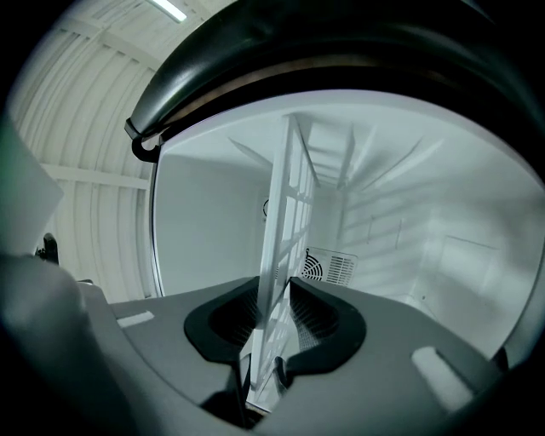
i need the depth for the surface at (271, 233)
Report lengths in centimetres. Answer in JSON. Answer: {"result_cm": 7.3}
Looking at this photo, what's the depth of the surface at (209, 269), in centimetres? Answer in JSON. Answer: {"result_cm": 19.6}
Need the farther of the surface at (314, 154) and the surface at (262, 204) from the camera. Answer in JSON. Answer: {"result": "surface at (262, 204)"}
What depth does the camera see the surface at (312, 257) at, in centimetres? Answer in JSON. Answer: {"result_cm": 24.7}
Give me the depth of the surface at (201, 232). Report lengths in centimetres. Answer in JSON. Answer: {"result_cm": 17.7}
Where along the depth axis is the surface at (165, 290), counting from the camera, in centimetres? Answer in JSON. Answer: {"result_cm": 13.2}
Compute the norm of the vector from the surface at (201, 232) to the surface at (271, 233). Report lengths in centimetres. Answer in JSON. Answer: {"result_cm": 14.9}
